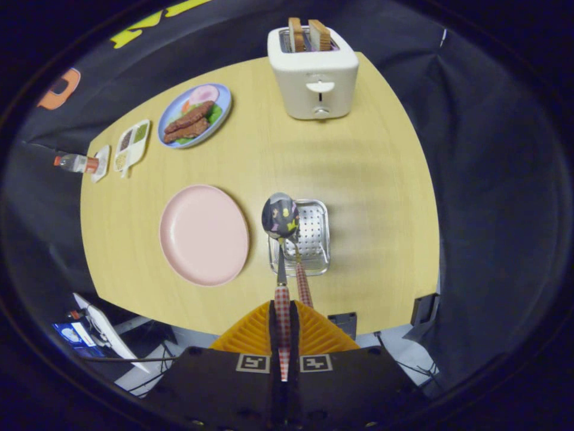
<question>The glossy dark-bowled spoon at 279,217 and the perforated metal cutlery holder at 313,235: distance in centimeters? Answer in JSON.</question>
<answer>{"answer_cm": 14.8}</answer>
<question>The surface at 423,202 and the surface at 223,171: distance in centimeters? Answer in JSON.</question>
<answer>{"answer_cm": 38.4}</answer>
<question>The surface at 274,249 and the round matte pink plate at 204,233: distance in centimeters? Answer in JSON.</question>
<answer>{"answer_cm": 14.0}</answer>
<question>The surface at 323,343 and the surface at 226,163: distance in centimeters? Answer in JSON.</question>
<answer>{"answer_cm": 35.9}</answer>
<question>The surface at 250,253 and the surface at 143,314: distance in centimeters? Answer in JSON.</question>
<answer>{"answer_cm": 44.6}</answer>
